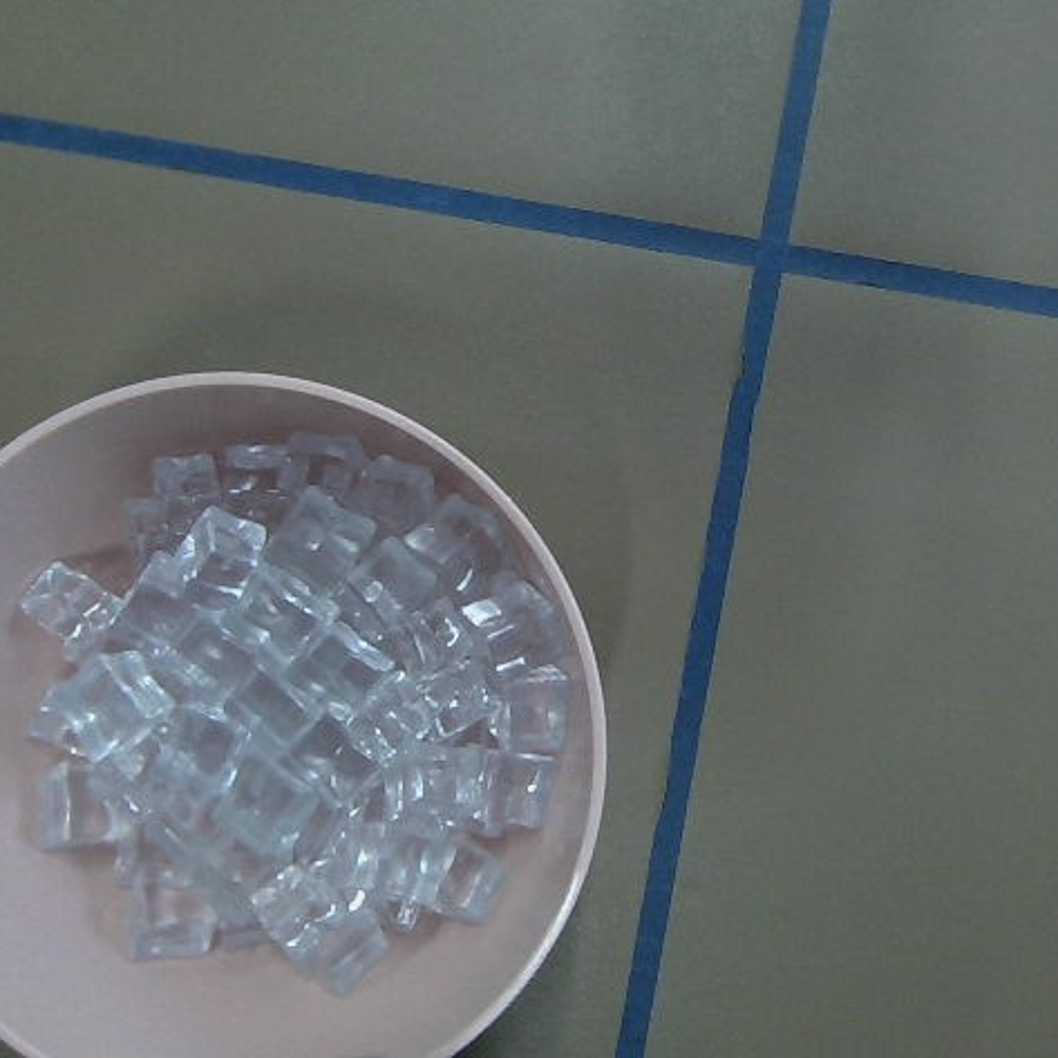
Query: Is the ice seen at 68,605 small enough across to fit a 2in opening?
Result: Yes
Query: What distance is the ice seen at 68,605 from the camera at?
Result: I'd say 0.326m.
